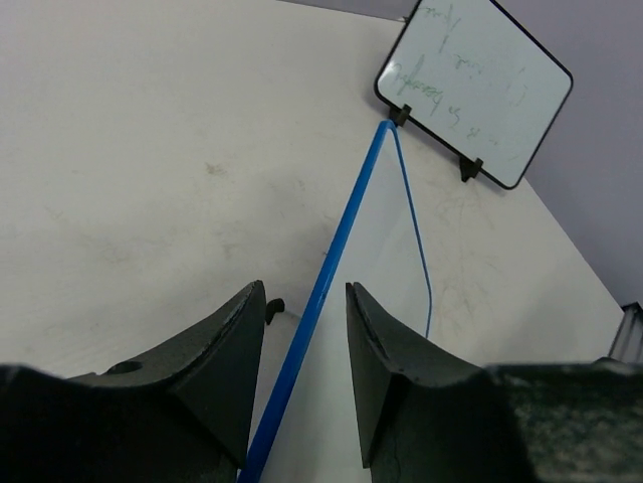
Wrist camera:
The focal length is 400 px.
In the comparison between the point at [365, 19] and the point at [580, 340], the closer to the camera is the point at [580, 340].
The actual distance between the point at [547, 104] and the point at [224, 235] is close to 57.1cm.
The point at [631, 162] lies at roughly 67.7cm from the camera.
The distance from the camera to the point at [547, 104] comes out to 62.3cm.
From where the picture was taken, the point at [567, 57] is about 69.6cm away.
